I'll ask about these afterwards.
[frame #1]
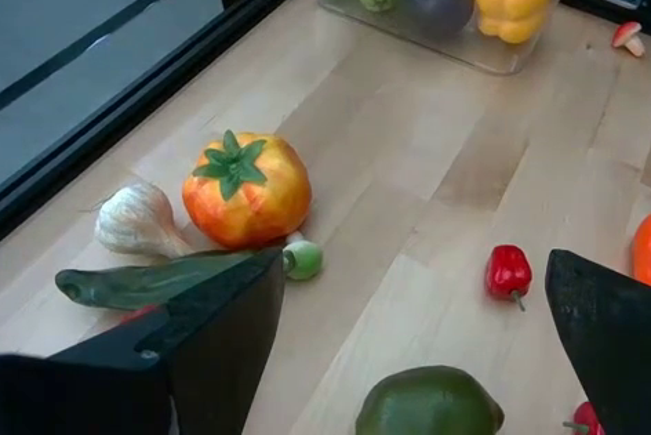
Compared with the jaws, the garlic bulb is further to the left in the image.
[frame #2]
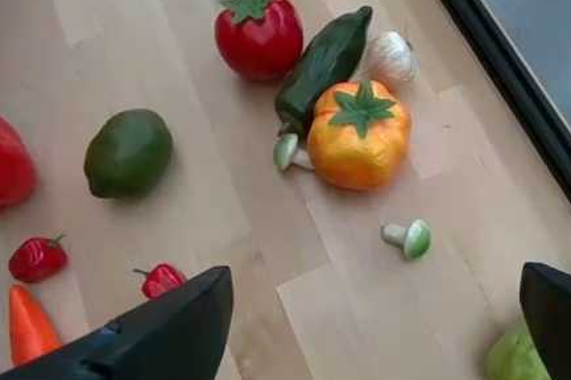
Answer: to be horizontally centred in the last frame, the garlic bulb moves left.
